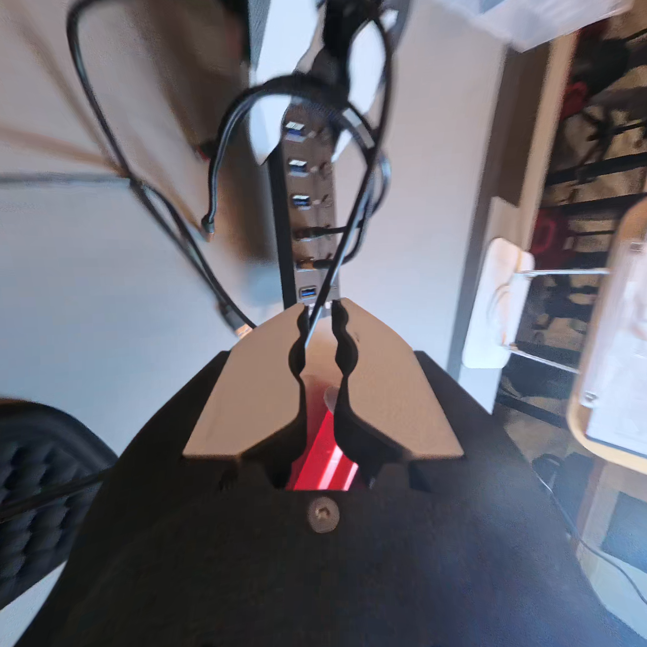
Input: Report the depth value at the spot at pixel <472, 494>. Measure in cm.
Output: 5.6 cm
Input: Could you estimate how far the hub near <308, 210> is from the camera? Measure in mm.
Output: 200 mm
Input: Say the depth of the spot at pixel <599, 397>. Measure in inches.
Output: 13.5 in
